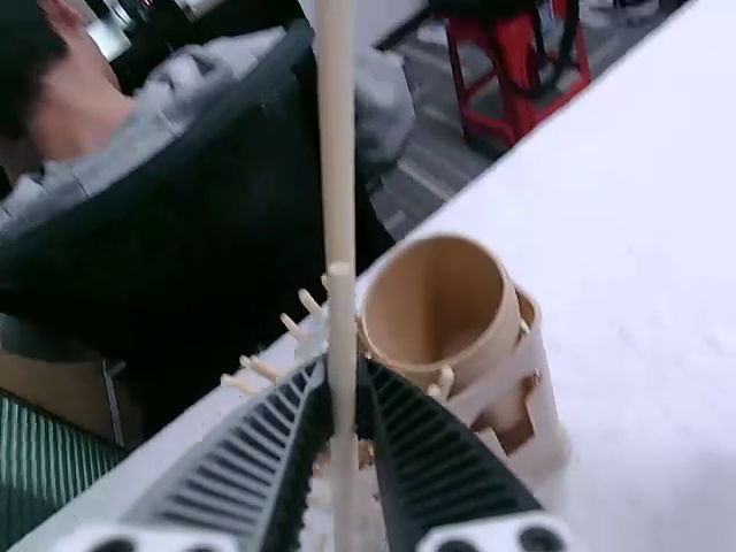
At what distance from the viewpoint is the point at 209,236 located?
61.6cm

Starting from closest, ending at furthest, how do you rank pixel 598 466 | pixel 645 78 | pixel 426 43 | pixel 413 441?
pixel 413 441
pixel 598 466
pixel 645 78
pixel 426 43

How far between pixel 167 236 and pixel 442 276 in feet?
1.34

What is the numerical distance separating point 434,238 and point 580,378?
182 mm

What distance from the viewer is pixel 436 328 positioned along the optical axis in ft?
0.99

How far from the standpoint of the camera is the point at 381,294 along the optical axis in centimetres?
28.1

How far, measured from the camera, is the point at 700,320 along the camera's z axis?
14.13 inches

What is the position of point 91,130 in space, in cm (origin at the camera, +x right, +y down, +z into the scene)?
(-31.3, -16.6, 58.7)

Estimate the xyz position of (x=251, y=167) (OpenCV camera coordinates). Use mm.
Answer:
(-136, -127, 596)

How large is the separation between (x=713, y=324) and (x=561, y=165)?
0.20 m

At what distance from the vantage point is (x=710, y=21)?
1.642 ft

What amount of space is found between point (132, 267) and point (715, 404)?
56.2cm

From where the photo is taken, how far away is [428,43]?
86.26 inches

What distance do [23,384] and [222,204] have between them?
0.76 metres

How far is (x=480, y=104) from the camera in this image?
1.78 meters

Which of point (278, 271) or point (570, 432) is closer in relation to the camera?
point (570, 432)

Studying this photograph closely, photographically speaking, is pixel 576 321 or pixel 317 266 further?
pixel 317 266

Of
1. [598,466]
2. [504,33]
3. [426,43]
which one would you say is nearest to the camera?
[598,466]

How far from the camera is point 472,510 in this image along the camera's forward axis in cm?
8.4

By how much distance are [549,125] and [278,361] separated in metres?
0.36

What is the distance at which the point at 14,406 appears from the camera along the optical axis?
38.92 inches

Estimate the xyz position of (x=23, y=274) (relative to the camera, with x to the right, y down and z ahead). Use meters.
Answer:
(-0.370, -0.004, 0.556)

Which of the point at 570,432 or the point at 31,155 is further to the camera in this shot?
the point at 31,155
